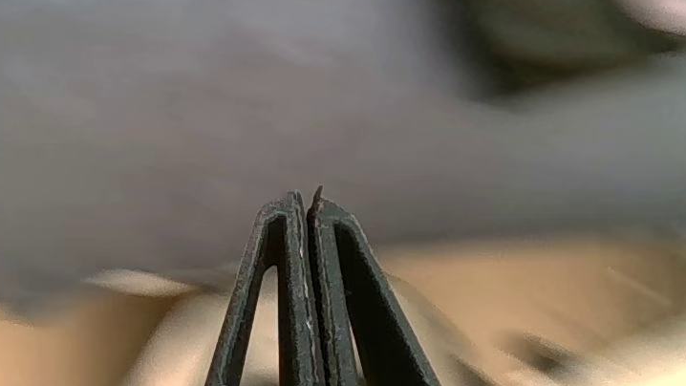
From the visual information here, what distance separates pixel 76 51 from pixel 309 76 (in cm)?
13.3

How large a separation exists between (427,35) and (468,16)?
33 mm

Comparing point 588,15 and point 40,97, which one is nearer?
point 40,97

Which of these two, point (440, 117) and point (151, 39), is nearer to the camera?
point (151, 39)

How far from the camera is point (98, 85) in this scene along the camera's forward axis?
314mm

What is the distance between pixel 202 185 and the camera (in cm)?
36.4

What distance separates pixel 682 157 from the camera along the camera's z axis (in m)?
0.540

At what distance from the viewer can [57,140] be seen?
1.011 ft

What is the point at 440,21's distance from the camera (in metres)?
0.419

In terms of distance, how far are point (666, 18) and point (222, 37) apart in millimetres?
333

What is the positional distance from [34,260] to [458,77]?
291 millimetres

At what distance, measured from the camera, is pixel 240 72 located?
0.352 meters

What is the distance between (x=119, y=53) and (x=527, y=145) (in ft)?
0.958

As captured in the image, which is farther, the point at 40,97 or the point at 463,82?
the point at 463,82

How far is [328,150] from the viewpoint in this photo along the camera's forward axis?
15.43 inches

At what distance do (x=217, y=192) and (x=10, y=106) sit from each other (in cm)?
12.7

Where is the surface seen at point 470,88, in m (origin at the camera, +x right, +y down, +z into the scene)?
(0.081, -0.068, 0.435)

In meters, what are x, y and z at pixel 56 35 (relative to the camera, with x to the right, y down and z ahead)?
(-0.145, -0.080, 0.302)

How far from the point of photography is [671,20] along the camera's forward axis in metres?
0.496

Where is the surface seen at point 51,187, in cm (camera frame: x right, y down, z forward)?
(-15.9, -0.3, 32.0)

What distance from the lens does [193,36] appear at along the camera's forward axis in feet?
1.109
